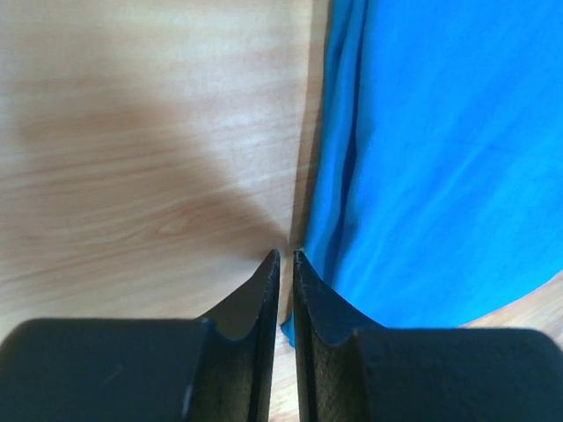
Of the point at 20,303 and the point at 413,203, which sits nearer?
the point at 20,303

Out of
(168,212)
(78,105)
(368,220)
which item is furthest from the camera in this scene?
(368,220)

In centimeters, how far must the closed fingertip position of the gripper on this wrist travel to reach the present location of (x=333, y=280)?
3.0

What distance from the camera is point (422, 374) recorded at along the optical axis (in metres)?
0.03

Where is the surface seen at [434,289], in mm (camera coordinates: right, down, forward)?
(84, 44, 196)

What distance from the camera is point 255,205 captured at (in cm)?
13.3

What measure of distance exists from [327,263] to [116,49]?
115 millimetres

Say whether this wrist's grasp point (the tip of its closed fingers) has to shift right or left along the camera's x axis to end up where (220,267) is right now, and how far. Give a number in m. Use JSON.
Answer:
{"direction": "left", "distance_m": 0.026}

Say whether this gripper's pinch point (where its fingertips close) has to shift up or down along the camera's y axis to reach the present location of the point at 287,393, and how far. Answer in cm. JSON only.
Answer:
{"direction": "down", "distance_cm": 9.1}

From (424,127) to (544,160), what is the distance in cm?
9.5

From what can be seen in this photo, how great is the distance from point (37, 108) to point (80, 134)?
11 millimetres

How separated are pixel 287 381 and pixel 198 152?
154mm

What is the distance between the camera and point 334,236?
153mm

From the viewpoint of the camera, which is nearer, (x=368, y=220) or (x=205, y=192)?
(x=205, y=192)

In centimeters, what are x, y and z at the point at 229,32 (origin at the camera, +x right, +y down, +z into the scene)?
(-1.7, -5.3, 9.9)

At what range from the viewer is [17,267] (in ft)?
0.34

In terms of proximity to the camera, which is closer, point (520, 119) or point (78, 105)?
point (78, 105)

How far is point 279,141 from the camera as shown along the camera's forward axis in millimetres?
124

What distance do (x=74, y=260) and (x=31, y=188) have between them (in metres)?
0.03

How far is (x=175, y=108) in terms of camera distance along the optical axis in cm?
10.3

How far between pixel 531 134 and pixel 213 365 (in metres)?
0.20

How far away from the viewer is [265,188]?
13.1cm

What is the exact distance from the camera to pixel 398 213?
0.524ft

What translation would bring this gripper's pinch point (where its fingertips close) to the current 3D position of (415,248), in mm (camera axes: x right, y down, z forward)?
(67, -3, 26)

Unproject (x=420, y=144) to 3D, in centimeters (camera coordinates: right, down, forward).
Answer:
(5.7, -3.0, 14.7)

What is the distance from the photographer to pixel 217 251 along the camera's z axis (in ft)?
0.44

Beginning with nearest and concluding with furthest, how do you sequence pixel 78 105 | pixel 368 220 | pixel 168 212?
pixel 78 105 < pixel 168 212 < pixel 368 220
